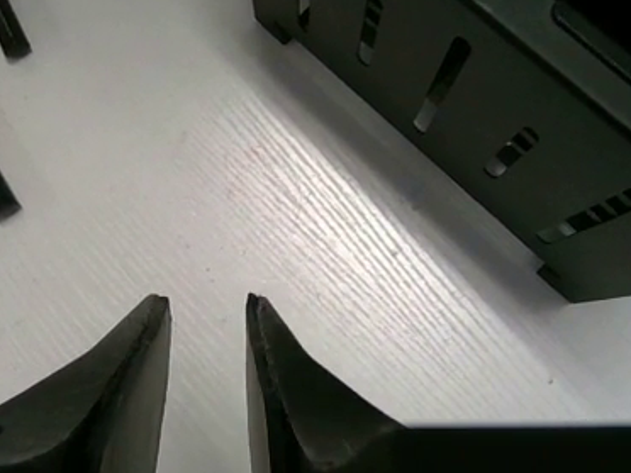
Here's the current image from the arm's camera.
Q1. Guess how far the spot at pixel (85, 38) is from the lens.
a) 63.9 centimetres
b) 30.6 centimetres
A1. b

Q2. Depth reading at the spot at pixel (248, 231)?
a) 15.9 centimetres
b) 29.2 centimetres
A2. b

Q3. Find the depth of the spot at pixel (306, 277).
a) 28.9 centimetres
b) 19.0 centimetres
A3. a

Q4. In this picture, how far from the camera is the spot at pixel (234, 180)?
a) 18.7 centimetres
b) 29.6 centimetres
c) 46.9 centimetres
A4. b

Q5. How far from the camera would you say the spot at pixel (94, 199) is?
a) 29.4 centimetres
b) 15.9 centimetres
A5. a

